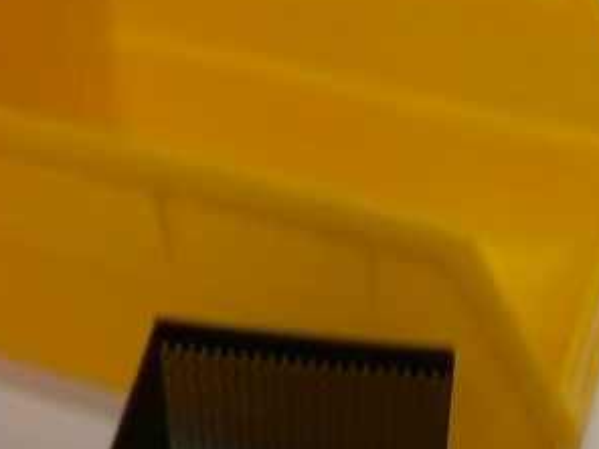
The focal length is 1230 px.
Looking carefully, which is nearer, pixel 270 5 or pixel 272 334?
pixel 272 334

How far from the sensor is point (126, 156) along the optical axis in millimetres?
334

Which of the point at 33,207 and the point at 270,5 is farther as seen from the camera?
the point at 270,5

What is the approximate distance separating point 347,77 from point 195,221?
130mm

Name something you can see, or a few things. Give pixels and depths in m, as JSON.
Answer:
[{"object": "trash can", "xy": [255, 144], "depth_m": 0.490}]

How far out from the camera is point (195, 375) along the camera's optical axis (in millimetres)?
305

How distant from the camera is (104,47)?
474 millimetres

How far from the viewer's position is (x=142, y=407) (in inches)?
11.39

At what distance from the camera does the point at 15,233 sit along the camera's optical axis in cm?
38.5

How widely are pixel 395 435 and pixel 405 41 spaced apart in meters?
0.17

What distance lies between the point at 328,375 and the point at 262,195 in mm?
53

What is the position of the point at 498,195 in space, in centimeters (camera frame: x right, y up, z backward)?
(7.4, 1.1, -45.3)

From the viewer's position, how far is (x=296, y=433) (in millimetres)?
313

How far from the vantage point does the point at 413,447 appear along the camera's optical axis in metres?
0.31

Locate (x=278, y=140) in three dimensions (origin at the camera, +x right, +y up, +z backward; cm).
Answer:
(-0.8, 3.3, -48.4)

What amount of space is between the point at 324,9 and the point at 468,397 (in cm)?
16.1

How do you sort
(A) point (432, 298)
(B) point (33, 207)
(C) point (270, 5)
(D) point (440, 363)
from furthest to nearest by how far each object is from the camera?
1. (C) point (270, 5)
2. (B) point (33, 207)
3. (A) point (432, 298)
4. (D) point (440, 363)

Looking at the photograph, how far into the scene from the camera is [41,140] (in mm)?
342
